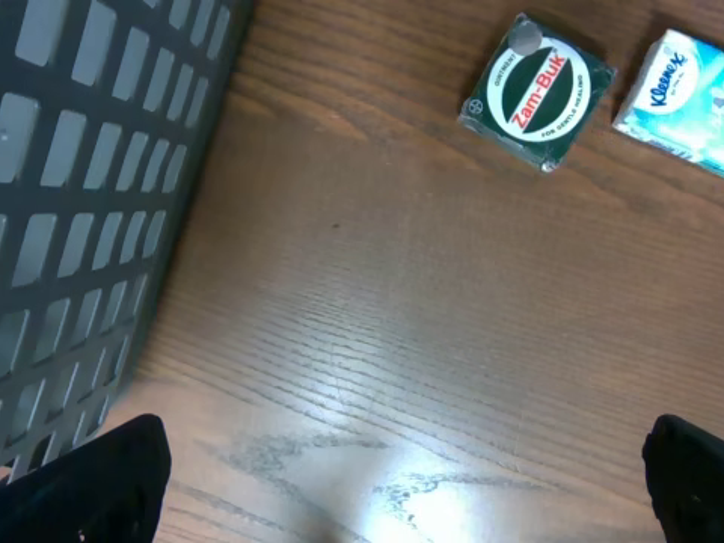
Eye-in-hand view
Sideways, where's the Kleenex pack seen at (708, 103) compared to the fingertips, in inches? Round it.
6in to the right
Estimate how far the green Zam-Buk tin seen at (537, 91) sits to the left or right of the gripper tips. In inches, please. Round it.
3in to the right
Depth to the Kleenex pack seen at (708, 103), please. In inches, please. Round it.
10in
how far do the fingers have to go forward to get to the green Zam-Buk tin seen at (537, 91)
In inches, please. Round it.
8in
